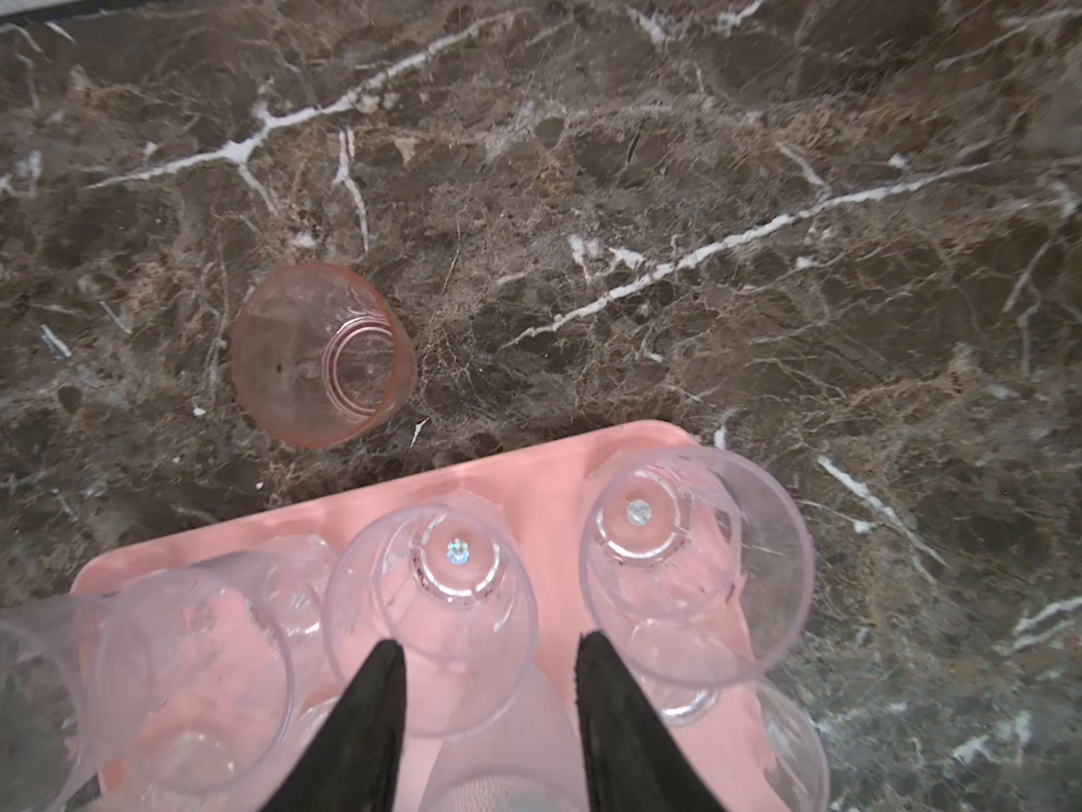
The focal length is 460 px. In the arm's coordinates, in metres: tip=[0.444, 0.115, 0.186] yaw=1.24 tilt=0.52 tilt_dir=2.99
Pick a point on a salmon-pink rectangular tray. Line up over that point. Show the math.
Salmon-pink rectangular tray: at (530, 480)
Going straight down, the gripper lands at: (516, 509)
Gap right in the picture ~ 0.009 m
Gap up in the picture ~ 0.015 m
Picture right, in the arm's axes = (cos(yaw), sin(yaw)) = (cos(1.24), sin(1.24)) = (0.325, 0.946)
Picture up, in the arm's axes = (-sin(yaw), cos(yaw)) = (-0.946, 0.325)
Move = gap right * picture right + gap up * picture up = 0.009 * (0.325, 0.946) + 0.015 * (-0.946, 0.325) = (-0.011, 0.013) m
New position = tip + move = (0.444, 0.115) + (-0.011, 0.013) = (0.433, 0.128) m
Length of the move = sqrt((-0.011)**2 + 0.013**2) = 0.017 m
Already lined up (within 0.02 m)? 0.017 < 0.02, so yes
